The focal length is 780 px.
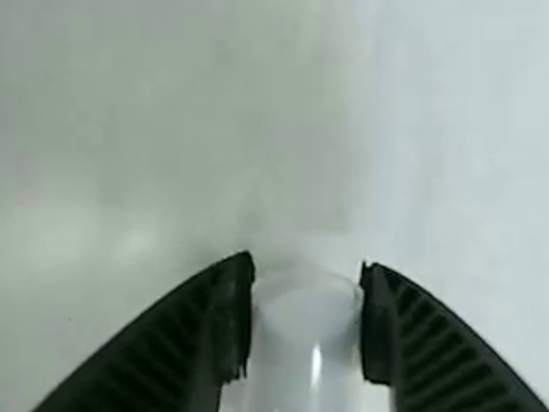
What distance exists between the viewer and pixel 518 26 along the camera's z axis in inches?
5.33

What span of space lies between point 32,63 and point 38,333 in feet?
0.182

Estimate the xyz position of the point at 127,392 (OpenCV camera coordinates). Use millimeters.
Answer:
(-19, 24, 103)

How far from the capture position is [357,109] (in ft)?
0.470

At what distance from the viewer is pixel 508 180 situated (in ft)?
0.476

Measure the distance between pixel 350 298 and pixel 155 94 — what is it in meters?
0.052

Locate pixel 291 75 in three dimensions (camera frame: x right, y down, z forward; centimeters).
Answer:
(0.3, -2.4, 14.3)

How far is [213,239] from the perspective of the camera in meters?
0.155

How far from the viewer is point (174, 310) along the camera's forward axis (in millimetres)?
120

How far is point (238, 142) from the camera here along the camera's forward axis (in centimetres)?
14.8

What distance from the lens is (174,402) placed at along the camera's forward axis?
10.3 centimetres

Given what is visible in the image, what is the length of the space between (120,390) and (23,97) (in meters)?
0.069

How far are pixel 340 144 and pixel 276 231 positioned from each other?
0.85 inches

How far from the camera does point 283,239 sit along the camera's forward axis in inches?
6.04

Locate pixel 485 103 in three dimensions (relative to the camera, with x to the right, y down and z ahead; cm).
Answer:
(3.9, -1.9, 14.1)

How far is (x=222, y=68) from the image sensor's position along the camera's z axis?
0.471ft

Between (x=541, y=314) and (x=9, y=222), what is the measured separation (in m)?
0.107

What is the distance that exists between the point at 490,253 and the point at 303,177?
4.0cm
